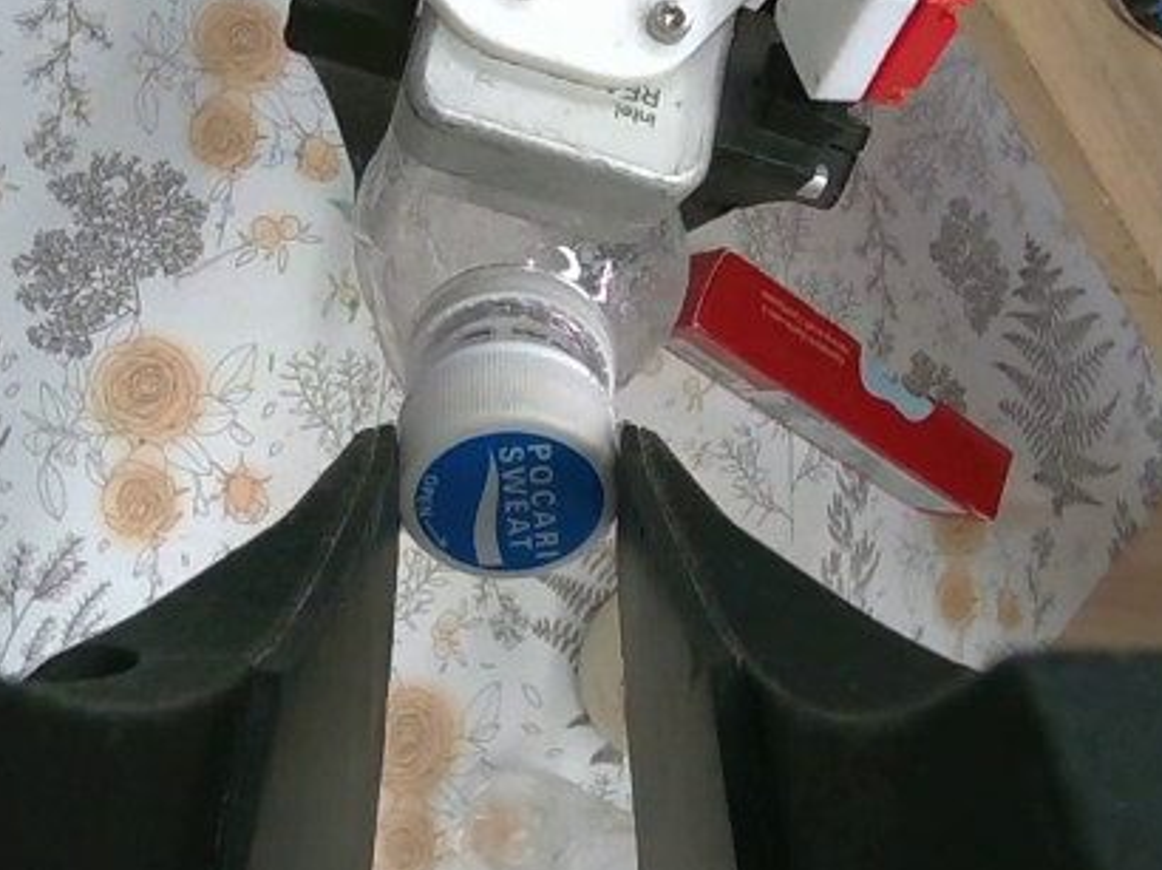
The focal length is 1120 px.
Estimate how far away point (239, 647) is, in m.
0.08
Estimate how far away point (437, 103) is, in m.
0.14
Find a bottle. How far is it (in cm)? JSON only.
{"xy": [517, 321], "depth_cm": 15.0}
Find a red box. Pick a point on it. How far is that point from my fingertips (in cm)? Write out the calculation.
Where the fingertips would meet: at (512, 456), depth ≈ 14.9 cm
Red box: at (752, 335), depth ≈ 48.4 cm
Ahead = object depth - fingertip depth = 48.4 - 14.9 = 33.5 cm
Right of the fingertips ≈ 10.1 cm
Down from the fingertips ≈ -0.9 cm
Distance = √(ahead² + right² + down²) = √(33.5² + 10.1² + (-0.9)²) = 35.0 cm
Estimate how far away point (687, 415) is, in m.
0.52
